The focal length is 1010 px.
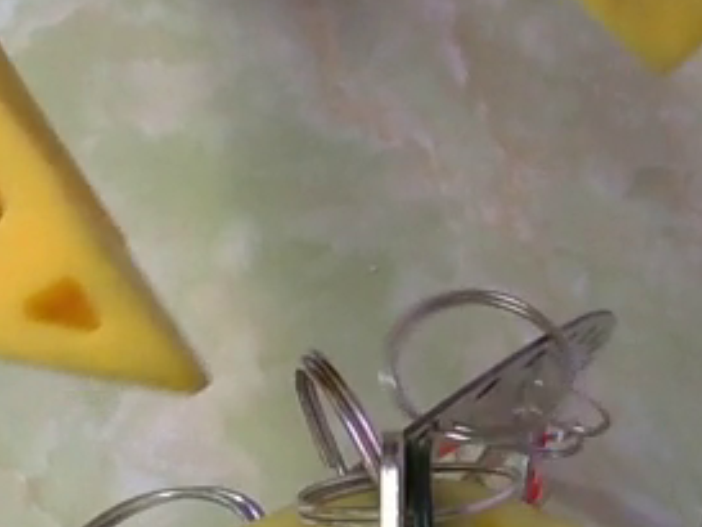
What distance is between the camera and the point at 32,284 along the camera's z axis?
8.8cm

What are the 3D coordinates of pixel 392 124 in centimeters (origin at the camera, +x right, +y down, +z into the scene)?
(1.3, -4.4, 31.3)

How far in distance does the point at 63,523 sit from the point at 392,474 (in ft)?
0.64

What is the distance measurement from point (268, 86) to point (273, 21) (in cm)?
2.5

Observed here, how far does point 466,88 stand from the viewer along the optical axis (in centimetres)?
32.2

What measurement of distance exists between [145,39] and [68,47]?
0.02m

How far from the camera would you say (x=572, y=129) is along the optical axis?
321mm

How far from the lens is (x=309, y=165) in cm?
30.4

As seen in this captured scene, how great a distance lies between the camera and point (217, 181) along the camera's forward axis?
298 millimetres

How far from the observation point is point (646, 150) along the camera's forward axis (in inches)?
12.67

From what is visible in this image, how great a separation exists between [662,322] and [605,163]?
5.4cm

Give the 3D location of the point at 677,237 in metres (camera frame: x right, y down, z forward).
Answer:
(0.102, -0.008, 0.311)

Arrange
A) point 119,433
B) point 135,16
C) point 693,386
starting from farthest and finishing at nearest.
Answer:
1. point 135,16
2. point 693,386
3. point 119,433

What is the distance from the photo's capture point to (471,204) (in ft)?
1.00

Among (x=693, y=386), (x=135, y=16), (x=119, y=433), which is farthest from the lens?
(x=135, y=16)

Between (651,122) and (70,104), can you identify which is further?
(651,122)

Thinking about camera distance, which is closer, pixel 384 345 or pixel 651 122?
pixel 384 345

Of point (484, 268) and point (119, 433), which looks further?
point (484, 268)

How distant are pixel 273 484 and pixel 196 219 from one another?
0.256 feet

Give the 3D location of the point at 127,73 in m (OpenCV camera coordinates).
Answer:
(-0.069, -0.059, 0.308)

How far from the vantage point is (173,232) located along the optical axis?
29.0 centimetres

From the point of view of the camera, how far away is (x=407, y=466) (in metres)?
0.09
